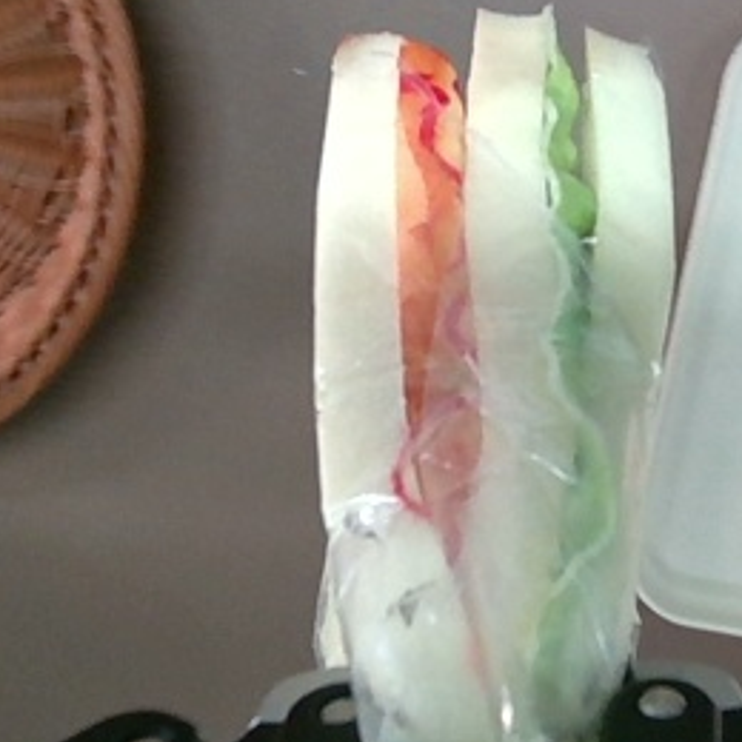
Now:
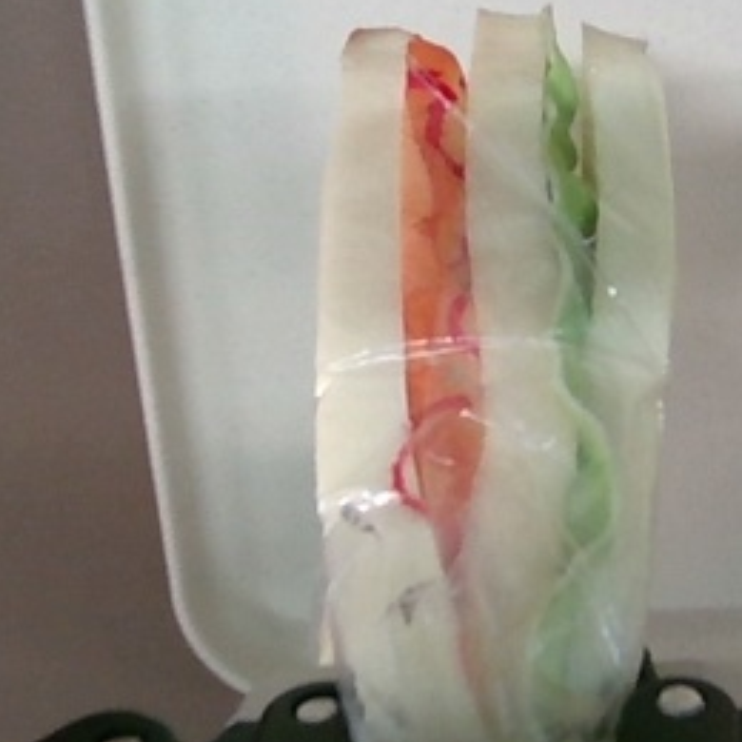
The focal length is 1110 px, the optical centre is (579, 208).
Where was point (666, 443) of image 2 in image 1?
out of view
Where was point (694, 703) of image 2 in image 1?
on the gripper
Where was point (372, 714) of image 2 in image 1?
on the gripper
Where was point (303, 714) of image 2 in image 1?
on the gripper
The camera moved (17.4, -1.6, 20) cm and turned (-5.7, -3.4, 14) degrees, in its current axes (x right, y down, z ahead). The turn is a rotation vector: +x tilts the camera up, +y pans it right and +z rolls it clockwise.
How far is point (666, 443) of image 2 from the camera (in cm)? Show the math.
In image 1: out of view, so can't triangulate
Depth ≈ 27.4 cm
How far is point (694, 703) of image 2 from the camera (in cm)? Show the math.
In image 1: it moves with the camera, so can't triangulate
Depth ≈ 11.5 cm
